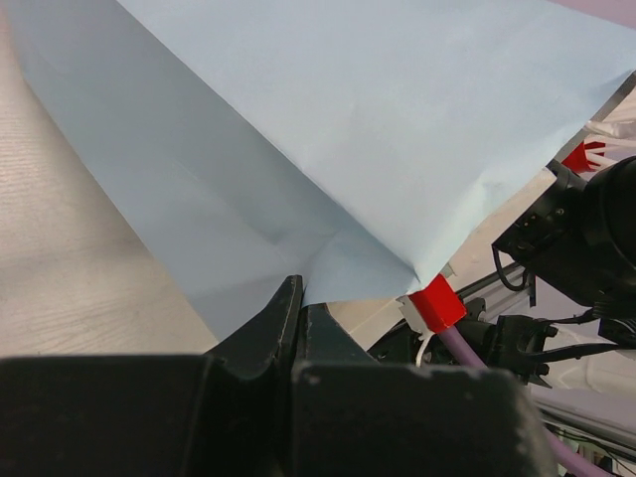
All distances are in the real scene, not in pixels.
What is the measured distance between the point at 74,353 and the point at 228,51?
239 millimetres

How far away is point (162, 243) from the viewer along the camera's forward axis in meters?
0.205

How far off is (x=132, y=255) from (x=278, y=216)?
196mm

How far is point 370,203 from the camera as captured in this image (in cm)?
12.0

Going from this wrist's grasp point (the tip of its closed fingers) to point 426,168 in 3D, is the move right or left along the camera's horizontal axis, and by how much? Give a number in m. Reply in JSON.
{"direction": "right", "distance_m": 0.039}

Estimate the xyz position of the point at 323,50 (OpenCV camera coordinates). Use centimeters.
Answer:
(0.3, -7.0, 14.2)

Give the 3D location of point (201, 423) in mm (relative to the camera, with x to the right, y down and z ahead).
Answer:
(-11, 17, 36)

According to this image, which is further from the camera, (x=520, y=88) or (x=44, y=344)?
(x=44, y=344)

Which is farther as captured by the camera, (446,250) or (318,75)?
(318,75)

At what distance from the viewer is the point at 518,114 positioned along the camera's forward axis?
0.126 meters

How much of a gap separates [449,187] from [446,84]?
0.038 meters

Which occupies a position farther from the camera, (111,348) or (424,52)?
(111,348)

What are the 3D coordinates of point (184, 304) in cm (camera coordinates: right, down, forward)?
(-10.9, 5.1, 32.4)

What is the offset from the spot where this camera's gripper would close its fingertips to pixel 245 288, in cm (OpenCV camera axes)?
(-2.5, 0.2, 1.8)

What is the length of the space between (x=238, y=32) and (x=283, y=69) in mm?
30

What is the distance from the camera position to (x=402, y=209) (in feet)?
0.386

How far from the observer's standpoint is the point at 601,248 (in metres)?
0.184

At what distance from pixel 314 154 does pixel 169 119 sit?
8.8 centimetres

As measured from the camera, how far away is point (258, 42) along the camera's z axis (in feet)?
0.494

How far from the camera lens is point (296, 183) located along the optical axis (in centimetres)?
13.4

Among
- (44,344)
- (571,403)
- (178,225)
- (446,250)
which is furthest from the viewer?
(571,403)

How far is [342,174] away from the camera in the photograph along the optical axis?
12.4 centimetres

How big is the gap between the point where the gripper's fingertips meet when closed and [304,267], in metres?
0.013

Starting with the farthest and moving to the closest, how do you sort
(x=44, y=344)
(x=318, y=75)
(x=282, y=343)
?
(x=44, y=344) → (x=318, y=75) → (x=282, y=343)

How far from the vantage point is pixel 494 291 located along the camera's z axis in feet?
2.305

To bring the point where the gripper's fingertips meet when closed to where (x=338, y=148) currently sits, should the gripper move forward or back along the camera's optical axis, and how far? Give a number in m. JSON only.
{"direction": "back", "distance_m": 0.022}

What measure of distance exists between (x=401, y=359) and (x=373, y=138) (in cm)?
44.4
